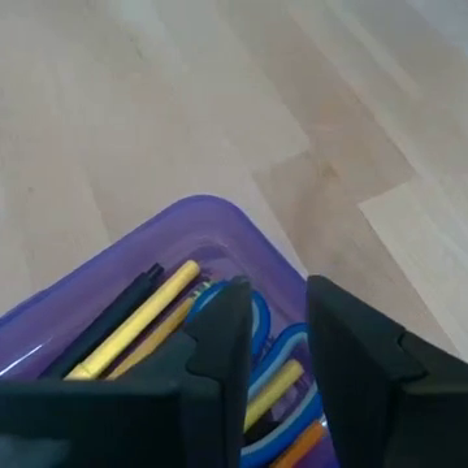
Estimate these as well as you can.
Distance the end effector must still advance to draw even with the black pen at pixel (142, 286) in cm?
10.0 cm
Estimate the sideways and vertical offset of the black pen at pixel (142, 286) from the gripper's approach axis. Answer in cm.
left by 6.2 cm; down by 4.7 cm
